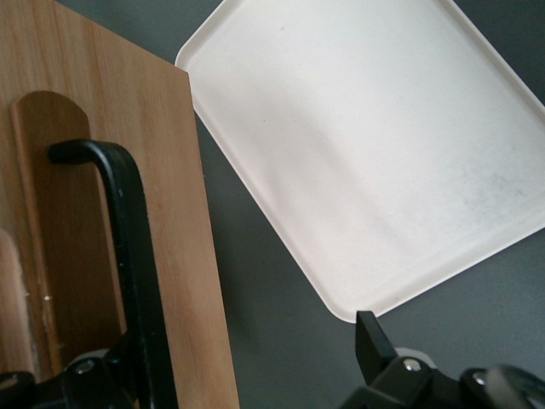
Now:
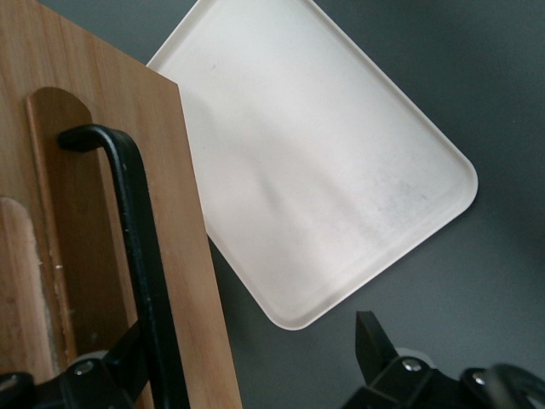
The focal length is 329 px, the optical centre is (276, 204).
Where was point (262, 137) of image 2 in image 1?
[335, 113]
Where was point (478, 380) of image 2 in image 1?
on the gripper
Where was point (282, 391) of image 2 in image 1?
[334, 382]
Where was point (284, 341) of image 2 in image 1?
[342, 332]
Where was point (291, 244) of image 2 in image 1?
[359, 232]
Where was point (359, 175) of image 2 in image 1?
[446, 164]
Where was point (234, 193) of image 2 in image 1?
[298, 173]
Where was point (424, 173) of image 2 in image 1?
[525, 166]
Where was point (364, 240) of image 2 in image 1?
[443, 235]
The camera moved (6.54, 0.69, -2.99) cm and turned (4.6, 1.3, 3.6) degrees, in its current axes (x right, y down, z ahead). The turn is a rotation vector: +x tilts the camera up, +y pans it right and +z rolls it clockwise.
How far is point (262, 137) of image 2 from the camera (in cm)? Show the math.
Match in image 1: (335, 113)
Lens distortion: small
Without the rotation = (335, 113) rotated by (-4.6, -1.3, -3.6) degrees = (321, 138)
Disparity in x = 321 - 262 = 59 px
Pixels from centre = 321 - 276 = 45 px
Depth = (focal length × move right - pixels from centre × move ahead) / disparity = (329 × 6.54 - 45 × (-2.99)) / 59 = (2151.66 - (-134.55)) / 59 = 2286.21 / 59 = 38.7 cm
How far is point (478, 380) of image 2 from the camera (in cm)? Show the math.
Match in image 1: it moves with the camera, so can't triangulate
Depth ≈ 8.7 cm
